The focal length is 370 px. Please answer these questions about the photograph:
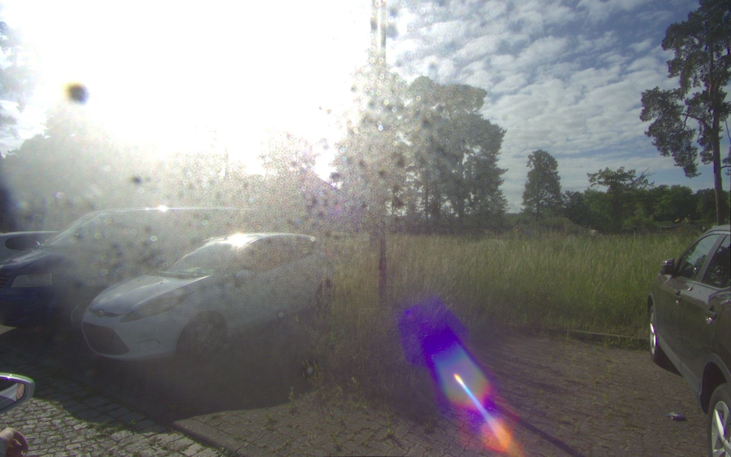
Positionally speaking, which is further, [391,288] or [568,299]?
[568,299]

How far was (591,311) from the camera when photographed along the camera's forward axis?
19.4 ft

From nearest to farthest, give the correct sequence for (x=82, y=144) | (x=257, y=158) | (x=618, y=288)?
(x=618, y=288), (x=82, y=144), (x=257, y=158)

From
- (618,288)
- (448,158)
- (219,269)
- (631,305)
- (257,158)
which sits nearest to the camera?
(219,269)

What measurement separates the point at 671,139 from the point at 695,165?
3.53 m

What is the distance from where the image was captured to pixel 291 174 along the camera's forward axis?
216 ft

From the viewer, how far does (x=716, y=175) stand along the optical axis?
1290 inches

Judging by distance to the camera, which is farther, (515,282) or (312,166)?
(312,166)

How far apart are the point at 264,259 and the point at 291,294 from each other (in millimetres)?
764

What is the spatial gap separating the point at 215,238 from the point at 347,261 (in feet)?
18.9

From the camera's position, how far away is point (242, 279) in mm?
4960

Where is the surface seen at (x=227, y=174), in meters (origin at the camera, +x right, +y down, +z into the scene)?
(-13.44, -5.64, 36.28)

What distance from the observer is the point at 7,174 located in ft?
74.4

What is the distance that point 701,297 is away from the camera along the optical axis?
2860 millimetres

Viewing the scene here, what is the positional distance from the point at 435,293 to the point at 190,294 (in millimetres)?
2950

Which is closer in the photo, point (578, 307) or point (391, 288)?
point (391, 288)

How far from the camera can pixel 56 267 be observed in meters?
5.29

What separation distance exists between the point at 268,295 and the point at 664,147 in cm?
4484

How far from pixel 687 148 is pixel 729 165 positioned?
141 inches

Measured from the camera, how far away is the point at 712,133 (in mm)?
33264

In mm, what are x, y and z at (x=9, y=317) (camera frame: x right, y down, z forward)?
(-4849, 1077, 5084)

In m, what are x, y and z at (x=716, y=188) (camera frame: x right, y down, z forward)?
(30.68, -3.92, 32.71)

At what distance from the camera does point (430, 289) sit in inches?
184
